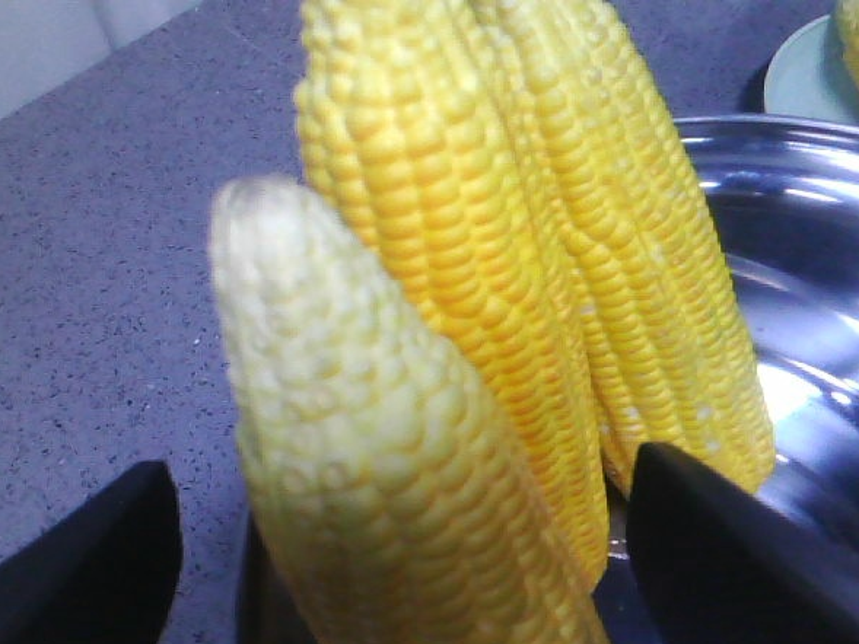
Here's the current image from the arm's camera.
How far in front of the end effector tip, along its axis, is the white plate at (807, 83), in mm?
Something like 310 millimeters.

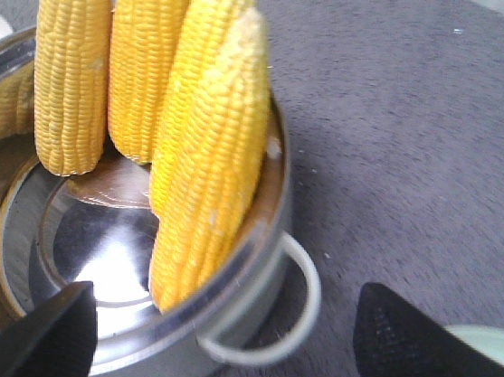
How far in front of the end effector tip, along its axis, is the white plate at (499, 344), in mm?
Something like 140 millimeters.

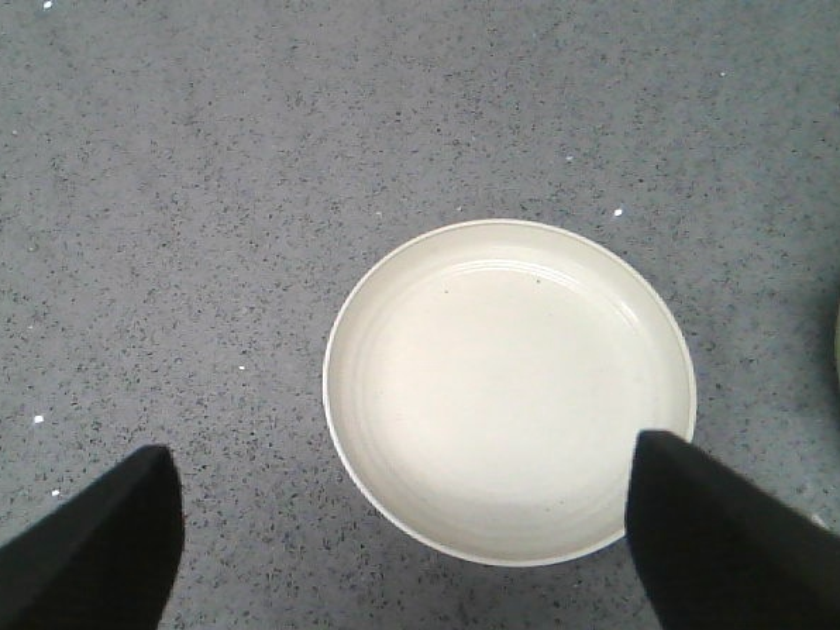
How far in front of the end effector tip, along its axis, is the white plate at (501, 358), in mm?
Something like 252 millimeters.

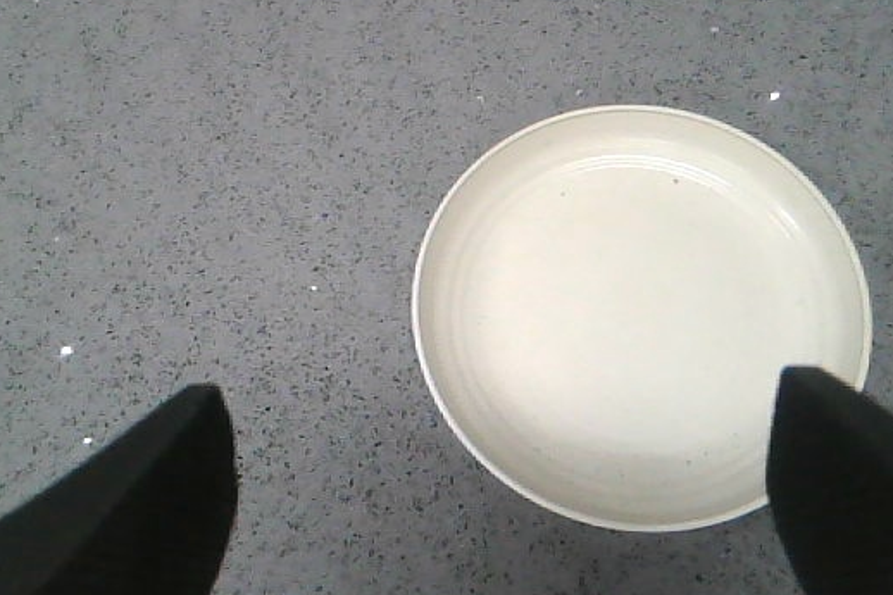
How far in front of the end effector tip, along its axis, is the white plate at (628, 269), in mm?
Something like 253 millimeters.

